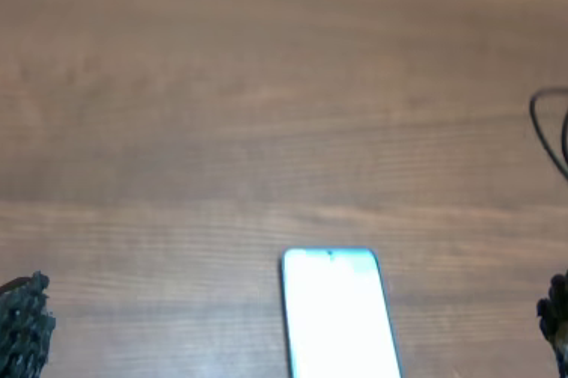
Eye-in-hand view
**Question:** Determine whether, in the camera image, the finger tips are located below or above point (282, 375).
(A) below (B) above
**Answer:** B

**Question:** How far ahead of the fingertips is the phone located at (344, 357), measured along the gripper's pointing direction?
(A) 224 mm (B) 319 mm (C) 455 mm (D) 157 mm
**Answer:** D

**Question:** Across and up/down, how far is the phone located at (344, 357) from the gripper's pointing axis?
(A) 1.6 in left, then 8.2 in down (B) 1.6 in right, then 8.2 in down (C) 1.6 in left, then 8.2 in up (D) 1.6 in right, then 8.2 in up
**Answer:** B

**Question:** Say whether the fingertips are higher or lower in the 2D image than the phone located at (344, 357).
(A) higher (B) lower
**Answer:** A

